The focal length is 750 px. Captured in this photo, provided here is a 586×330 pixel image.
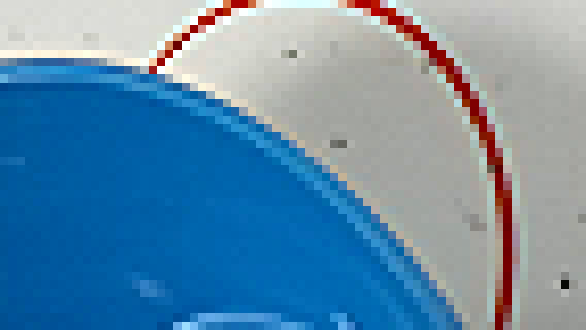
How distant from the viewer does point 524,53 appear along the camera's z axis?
134 mm

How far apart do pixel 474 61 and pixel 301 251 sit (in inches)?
1.90

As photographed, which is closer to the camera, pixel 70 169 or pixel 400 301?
pixel 400 301

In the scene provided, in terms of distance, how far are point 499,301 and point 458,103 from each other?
0.126 ft

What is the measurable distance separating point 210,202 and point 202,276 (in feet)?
0.090

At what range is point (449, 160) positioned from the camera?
141mm

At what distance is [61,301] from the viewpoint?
17.3 centimetres

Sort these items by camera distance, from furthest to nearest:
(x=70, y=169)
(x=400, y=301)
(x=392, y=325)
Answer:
(x=70, y=169), (x=392, y=325), (x=400, y=301)

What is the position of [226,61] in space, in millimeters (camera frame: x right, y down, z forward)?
(-15, -24, 183)

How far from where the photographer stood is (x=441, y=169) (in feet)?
0.467

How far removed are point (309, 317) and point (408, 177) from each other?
3.4cm

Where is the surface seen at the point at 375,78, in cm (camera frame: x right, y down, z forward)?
(1.7, -1.8, 15.5)

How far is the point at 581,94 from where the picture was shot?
126mm

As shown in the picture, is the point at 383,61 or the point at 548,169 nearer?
the point at 548,169

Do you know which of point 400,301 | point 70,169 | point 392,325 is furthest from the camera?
point 70,169

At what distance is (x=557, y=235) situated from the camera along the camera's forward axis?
125 millimetres

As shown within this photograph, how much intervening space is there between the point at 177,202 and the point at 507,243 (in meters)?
0.061

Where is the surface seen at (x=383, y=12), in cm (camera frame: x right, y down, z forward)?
(1.9, -3.1, 15.5)

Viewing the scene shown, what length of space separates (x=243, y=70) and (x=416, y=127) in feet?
0.165

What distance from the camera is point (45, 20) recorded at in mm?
233

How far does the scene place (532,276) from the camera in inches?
5.01

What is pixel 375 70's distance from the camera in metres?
0.155
